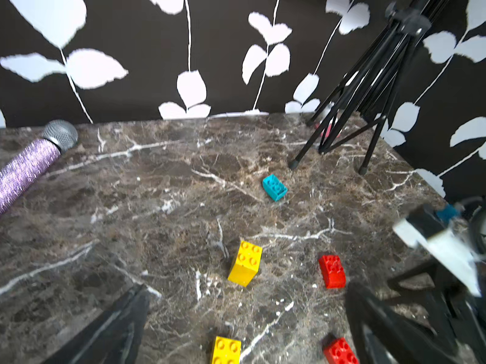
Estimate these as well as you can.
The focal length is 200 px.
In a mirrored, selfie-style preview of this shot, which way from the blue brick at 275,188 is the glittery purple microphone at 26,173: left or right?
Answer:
right
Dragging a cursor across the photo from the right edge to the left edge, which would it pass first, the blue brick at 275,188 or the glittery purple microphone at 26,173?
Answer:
the blue brick
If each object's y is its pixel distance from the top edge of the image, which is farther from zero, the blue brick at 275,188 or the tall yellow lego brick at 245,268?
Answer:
the tall yellow lego brick
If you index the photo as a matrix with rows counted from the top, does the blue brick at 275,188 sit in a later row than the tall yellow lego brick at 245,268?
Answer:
no
